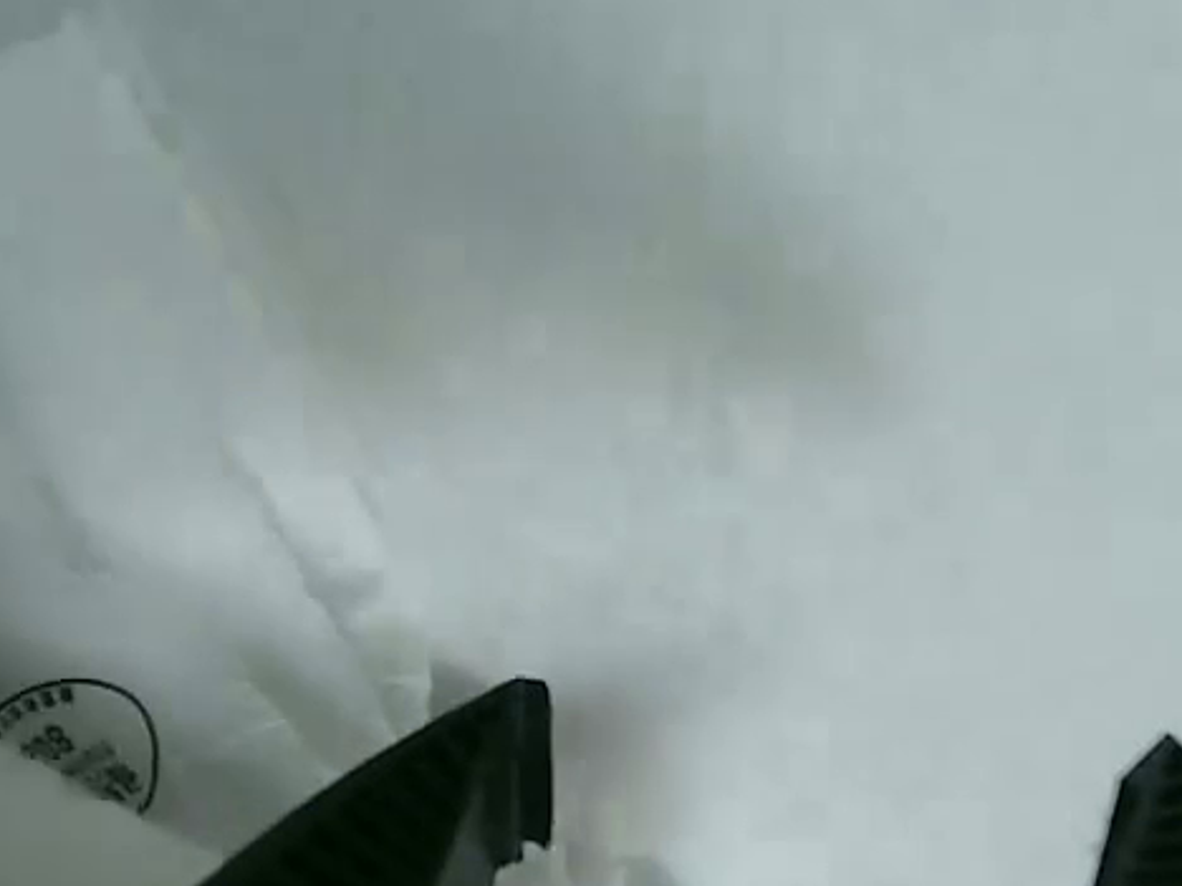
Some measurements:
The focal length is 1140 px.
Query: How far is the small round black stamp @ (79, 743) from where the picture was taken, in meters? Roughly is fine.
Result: 0.18 meters
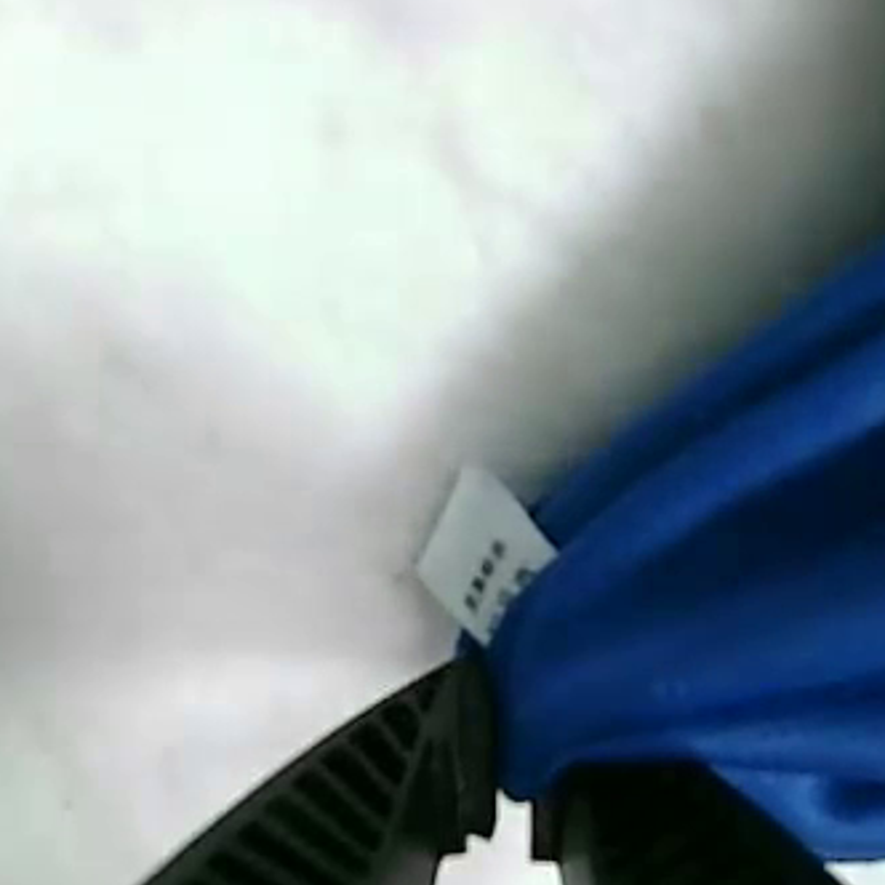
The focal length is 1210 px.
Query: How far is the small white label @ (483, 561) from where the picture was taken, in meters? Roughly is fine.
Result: 0.12 meters
